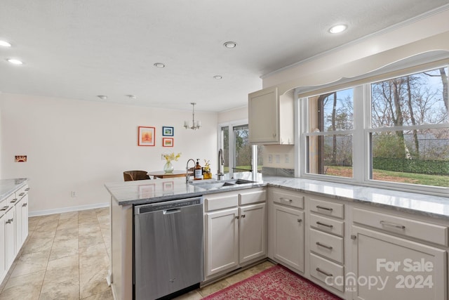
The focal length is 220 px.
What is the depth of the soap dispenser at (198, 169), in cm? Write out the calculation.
Edge pixels: (197, 158), (198, 179)
True span ≈ 25.2 cm
Span in pixels = √((198 - 197)² + (179 - 158)²) = 21 px
Distance from the camera = focal length · true span / span in pixels = 220 · 25.2 / 21 = 264.0 cm
